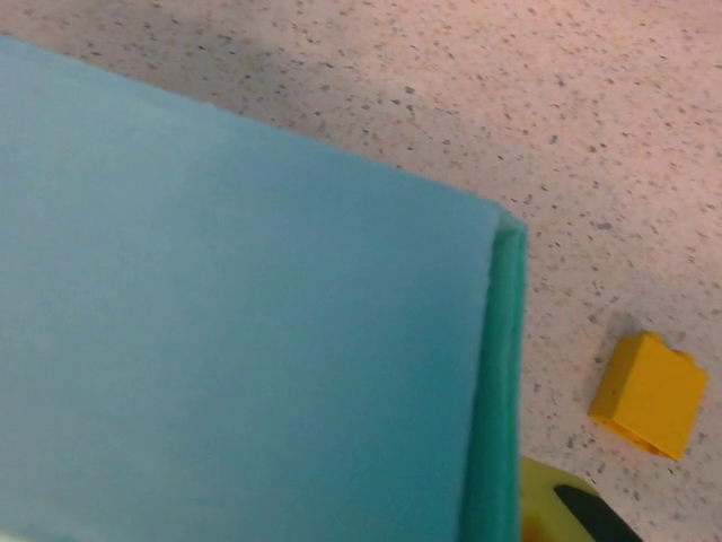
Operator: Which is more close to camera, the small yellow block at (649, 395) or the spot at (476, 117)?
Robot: small yellow block at (649, 395)
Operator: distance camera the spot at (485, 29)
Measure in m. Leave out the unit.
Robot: 0.215
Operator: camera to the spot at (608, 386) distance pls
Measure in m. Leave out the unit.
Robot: 0.179
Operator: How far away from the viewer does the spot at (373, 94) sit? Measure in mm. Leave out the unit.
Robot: 197
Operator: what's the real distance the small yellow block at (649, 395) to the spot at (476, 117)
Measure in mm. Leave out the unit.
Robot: 137
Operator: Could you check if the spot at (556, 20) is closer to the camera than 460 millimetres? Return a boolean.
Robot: true
